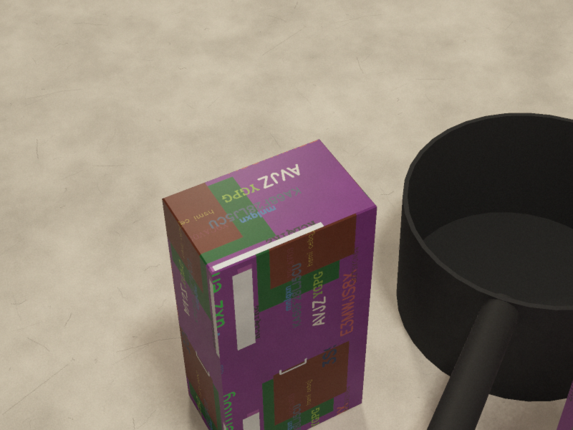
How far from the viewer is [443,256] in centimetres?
72.8

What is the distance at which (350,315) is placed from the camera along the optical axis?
575 millimetres

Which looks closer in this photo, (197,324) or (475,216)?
(197,324)

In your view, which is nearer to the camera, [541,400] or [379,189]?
[541,400]

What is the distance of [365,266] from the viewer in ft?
1.81

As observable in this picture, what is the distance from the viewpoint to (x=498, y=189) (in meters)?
0.74

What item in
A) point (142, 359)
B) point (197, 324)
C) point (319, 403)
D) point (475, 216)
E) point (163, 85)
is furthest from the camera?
point (163, 85)

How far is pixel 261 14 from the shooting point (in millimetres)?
939

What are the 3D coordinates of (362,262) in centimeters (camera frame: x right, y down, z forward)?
(4.0, 2.5, 54.7)

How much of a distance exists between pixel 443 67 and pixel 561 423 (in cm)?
43.5

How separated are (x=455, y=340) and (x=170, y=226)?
20.6 cm

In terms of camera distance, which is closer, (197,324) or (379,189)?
(197,324)

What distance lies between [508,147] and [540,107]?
14.8cm

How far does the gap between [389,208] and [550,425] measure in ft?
0.68

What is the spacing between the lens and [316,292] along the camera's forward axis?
0.54 metres

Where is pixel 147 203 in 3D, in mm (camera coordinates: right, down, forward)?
(-104, -8, 773)

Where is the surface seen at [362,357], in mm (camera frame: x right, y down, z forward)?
(45, 84, 612)

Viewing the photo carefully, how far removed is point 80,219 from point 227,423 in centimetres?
24.3

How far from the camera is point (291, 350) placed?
56.8 cm

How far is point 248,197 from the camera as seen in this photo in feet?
1.72

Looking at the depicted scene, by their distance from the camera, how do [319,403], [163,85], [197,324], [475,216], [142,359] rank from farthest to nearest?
1. [163,85]
2. [475,216]
3. [142,359]
4. [319,403]
5. [197,324]

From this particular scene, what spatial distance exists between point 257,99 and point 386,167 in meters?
0.13

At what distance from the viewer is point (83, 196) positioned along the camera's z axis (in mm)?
779
